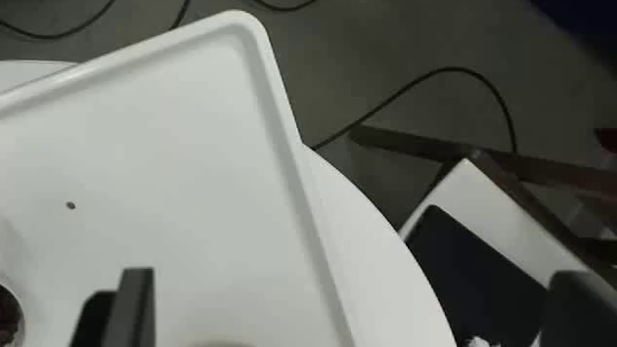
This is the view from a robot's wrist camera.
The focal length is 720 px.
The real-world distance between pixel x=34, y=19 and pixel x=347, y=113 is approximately 0.64 m.
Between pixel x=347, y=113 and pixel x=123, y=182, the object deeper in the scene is pixel x=347, y=113.
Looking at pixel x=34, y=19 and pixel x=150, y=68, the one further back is pixel x=34, y=19.
